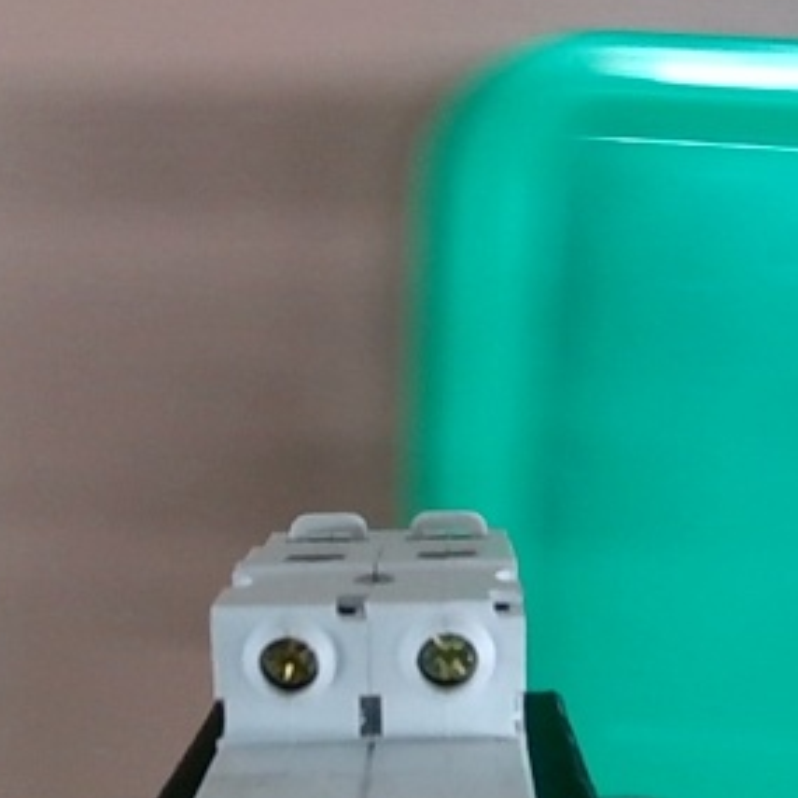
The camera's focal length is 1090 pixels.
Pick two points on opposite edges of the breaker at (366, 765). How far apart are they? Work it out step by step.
Real size: about 3.6 cm
Edges: (211, 765), (527, 765)
Size in the image = 527 - 211 = 316 px
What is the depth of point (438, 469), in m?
0.28
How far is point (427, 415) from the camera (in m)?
0.27
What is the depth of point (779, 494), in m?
0.28
